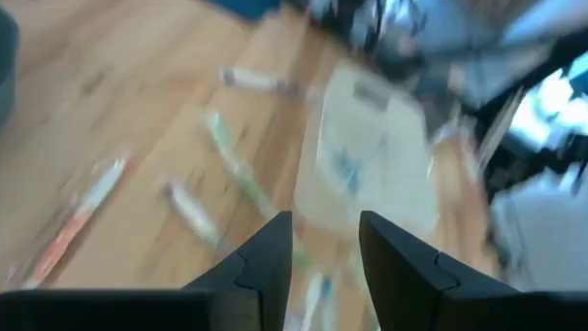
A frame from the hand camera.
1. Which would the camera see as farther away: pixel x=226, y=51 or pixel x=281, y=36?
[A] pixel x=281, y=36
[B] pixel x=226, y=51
A
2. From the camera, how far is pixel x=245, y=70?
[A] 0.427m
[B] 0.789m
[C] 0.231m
A
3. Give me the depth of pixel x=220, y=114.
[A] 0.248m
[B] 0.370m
B
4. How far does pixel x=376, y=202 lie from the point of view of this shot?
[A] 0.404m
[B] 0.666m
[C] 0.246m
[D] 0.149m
A
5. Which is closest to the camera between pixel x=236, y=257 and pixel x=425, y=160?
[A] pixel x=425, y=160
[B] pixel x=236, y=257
B
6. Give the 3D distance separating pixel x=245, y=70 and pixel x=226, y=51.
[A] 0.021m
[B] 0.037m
B
